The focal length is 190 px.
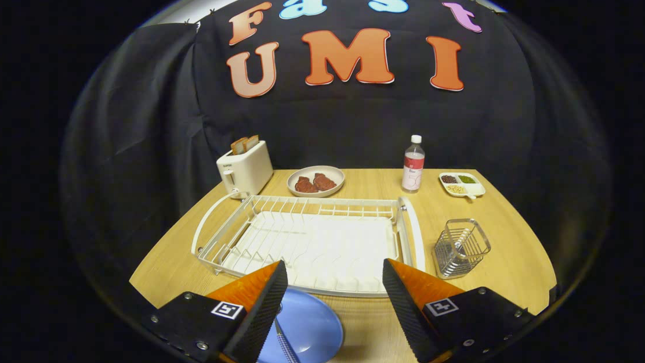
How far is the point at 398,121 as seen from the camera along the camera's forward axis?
0.658 metres

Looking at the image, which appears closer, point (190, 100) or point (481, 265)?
point (481, 265)

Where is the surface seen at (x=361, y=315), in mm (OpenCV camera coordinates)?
(54, 223, 205)

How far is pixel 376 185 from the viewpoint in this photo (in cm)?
59.7

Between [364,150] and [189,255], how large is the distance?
0.726m

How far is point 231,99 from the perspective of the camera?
0.748 m

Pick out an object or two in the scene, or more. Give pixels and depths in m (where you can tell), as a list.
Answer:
- white wire dish rack (309, 242)
- cream two-slot toaster (244, 172): 0.531 m
- shallow beige bowl (316, 180): 0.634 m
- light wooden table (513, 260)
- round blue plate (304, 333)
- clear plastic bottle (413, 164)

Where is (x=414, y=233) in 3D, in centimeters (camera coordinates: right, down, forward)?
(12.3, 8.0, 22.6)

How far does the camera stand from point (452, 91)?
531mm

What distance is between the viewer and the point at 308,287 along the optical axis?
0.798 ft

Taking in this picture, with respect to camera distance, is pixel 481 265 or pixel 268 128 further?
pixel 268 128

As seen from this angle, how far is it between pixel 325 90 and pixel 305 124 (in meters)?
0.175

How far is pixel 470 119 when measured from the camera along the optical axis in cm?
56.4

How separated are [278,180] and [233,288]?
61.8 centimetres

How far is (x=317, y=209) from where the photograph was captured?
1.616 feet

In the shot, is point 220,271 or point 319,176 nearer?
point 220,271

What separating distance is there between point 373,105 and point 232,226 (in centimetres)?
66.3

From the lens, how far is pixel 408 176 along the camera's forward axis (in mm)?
504
